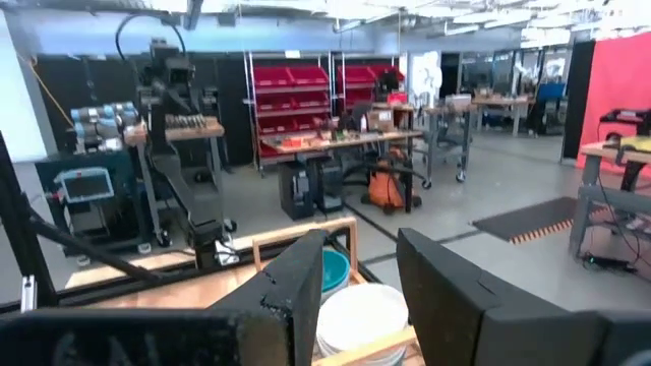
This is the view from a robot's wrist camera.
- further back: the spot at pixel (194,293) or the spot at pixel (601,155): the spot at pixel (601,155)
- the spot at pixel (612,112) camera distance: 2.4 meters
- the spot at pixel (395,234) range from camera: 2.9 meters
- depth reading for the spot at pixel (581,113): 4.3 meters
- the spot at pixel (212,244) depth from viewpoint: 0.9 meters
